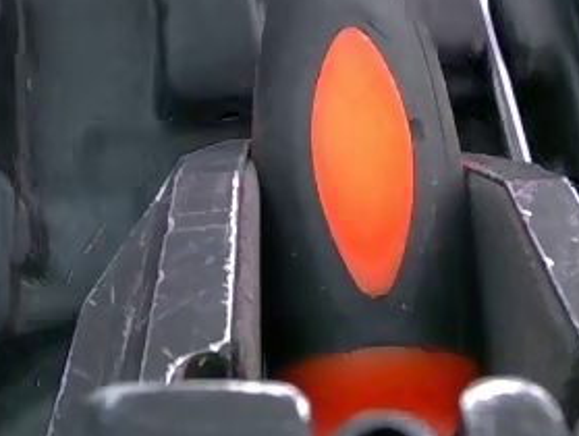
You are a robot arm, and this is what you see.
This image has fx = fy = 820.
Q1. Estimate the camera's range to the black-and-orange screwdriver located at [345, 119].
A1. It's roughly 8.9 cm from the lens.

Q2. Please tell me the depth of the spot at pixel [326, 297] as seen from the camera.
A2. Approximately 8.2 cm.

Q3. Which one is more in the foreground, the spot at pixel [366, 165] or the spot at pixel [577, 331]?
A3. The spot at pixel [577, 331], it seems.

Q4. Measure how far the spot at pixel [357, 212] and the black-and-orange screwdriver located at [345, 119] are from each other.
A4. Looks like 1.1 cm.

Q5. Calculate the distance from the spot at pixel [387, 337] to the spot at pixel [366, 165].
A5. Straight line: 1.8 cm.

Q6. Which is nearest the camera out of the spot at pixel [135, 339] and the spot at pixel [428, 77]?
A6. It's the spot at pixel [135, 339].

